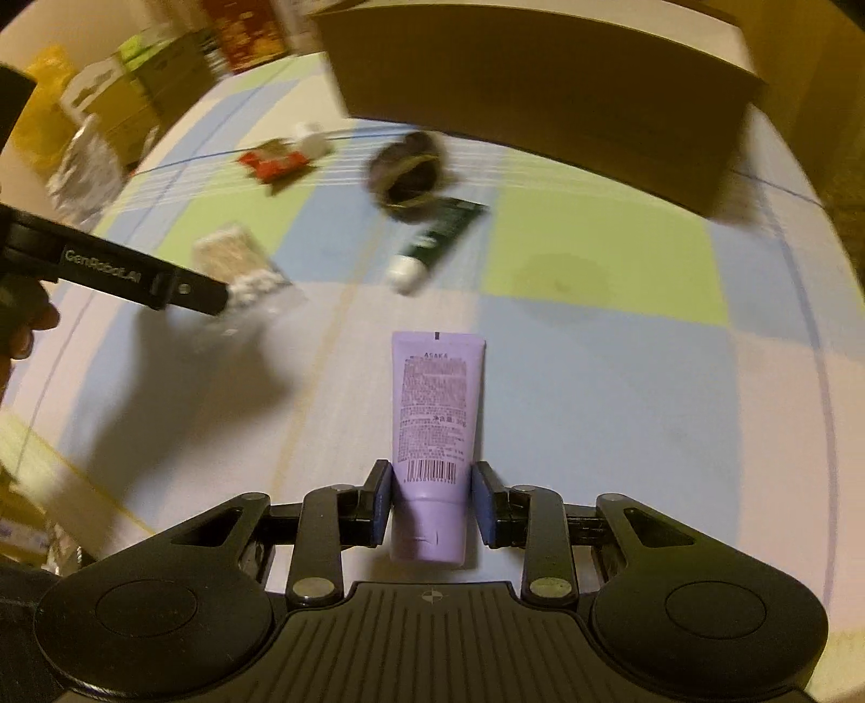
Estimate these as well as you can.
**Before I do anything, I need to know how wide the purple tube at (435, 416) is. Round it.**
approx. 3cm

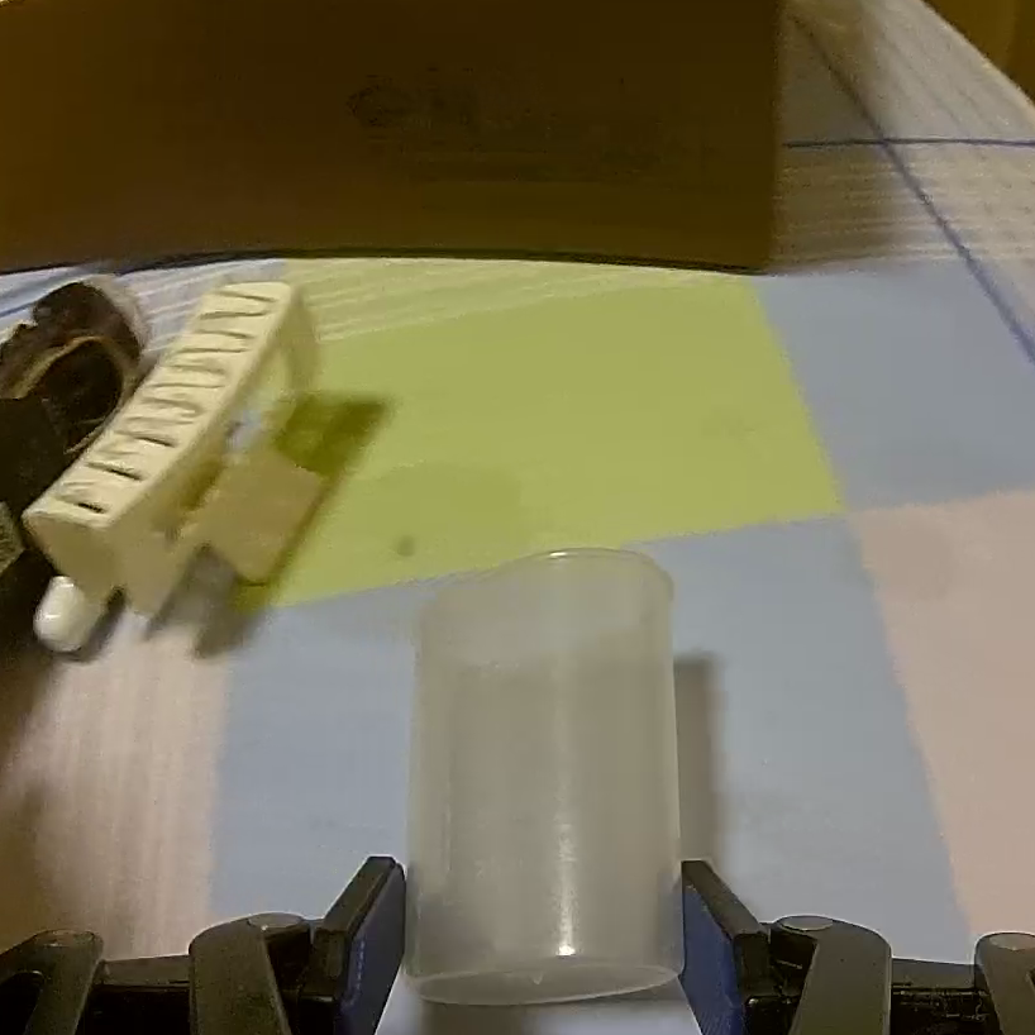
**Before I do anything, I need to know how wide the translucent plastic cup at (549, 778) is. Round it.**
approx. 4cm

